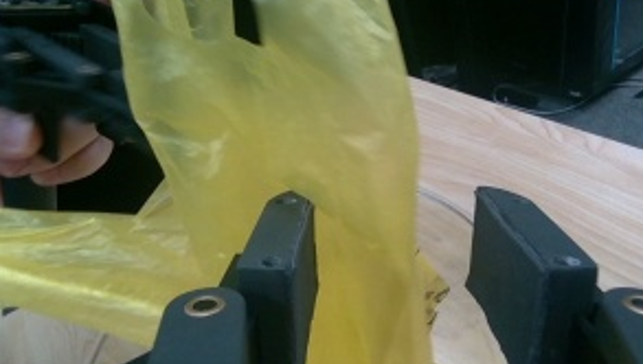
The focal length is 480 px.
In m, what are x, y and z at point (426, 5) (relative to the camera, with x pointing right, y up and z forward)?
(0.333, 0.554, 1.491)

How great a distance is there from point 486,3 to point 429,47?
229 mm

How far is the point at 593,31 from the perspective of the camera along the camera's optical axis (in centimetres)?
124.6

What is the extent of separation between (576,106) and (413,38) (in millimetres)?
552

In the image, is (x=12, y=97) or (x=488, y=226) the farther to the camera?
(x=12, y=97)

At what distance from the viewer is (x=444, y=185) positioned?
0.447 m

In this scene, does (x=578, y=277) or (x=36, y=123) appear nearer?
(x=578, y=277)

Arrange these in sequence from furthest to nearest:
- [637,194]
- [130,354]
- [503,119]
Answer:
1. [503,119]
2. [130,354]
3. [637,194]

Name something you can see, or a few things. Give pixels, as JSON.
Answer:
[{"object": "bag", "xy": [332, 132]}]

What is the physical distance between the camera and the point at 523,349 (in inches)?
2.99

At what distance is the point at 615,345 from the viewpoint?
0.060 metres

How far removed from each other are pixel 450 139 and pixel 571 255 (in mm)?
444

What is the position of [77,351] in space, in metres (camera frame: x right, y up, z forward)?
(-0.212, -0.149, 0.424)

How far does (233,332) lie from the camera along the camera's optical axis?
0.061 metres

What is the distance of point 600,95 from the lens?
1464 millimetres

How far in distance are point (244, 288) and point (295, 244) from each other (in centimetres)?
1.1

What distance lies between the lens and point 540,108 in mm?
1474

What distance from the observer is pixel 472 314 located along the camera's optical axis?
33.1cm
